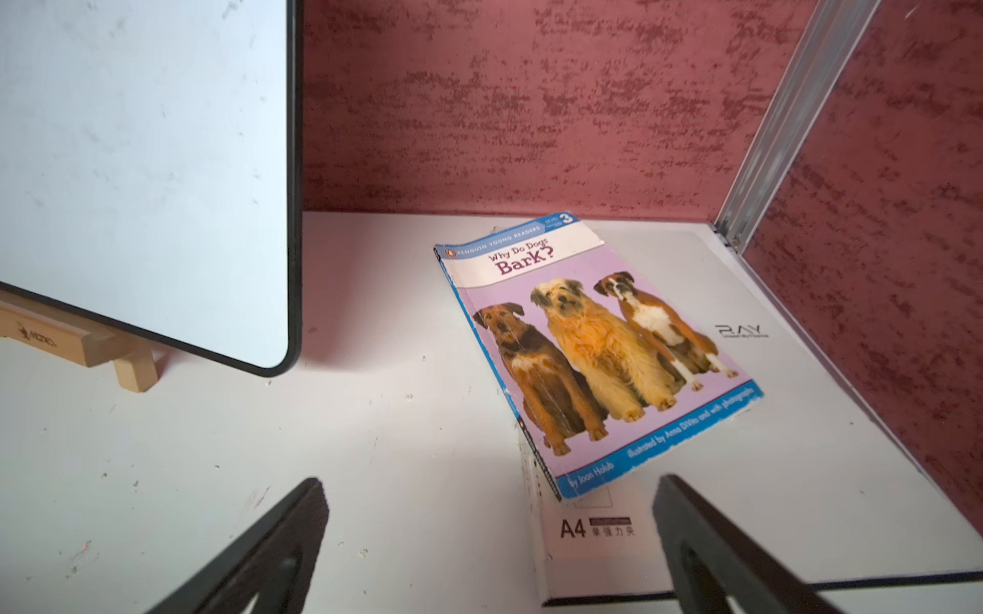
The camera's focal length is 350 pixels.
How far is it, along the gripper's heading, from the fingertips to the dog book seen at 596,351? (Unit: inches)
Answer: 5.6 inches
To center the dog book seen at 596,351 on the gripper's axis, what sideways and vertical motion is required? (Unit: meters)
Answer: 0.077 meters right and 0.052 meters down
